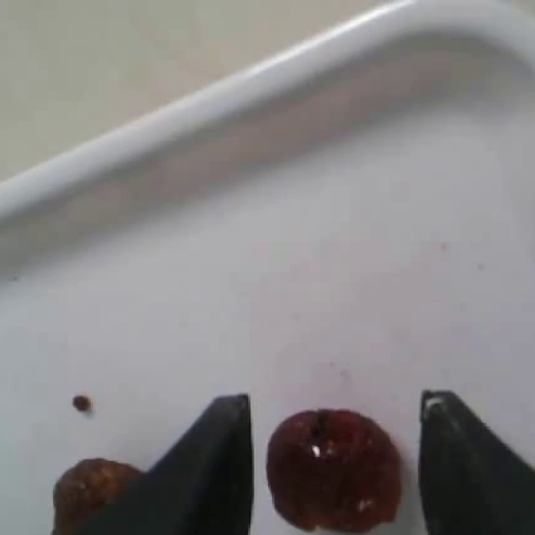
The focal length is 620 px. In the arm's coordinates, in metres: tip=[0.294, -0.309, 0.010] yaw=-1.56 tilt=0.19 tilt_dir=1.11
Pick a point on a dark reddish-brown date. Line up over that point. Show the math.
Dark reddish-brown date: at (334, 468)
Going straight down, the gripper lands at: (344, 410)
Gap right in the image ≈ -0.001 m
Gap up in the image ≈ -0.009 m
Image right, in the arm's axes = (cos(yaw), sin(yaw)) = (cos(-1.56), sin(-1.56)) = (0.011, -1.000)
Image up, in the arm's axes = (-sin(yaw), cos(yaw)) = (1.000, 0.011)
Move = gap right × image right + gap up × image up = -0.001 × (0.011, -1.000) + (-0.009) × (1.000, 0.011) = (-0.009, 0.001) m
Target = tip + move = (0.294, -0.309) + (-0.009, 0.001) = (0.285, -0.308) m
Length of the move = √((-0.009)² + 0.001²) = 0.009 m
Already lined up (within 0.02 m)? 0.009 < 0.02, so yes
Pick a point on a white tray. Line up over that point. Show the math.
White tray: at (431, 227)
Going straight down, the gripper lands at: (344, 410)
Gap right in the image ≈ 0.015 m
Gap up in the image ≈ 0.038 m
Image right, in the arm's axes = (cos(yaw), sin(yaw)) = (cos(-1.56), sin(-1.56)) = (0.011, -1.000)
Image up, in the arm's axes = (-sin(yaw), cos(yaw)) = (1.000, 0.011)
Move = gap right × image right + gap up × image up = 0.015 × (0.011, -1.000) + 0.038 × (1.000, 0.011) = (0.038, -0.015) m
Target = tip + move = (0.294, -0.309) + (0.038, -0.015) = (0.332, -0.324) m
Length of the move = √(0.038² + (-0.015)²) = 0.041 m
Already lined up (within 0.02 m)? 0.041 ≥ 0.02, so no
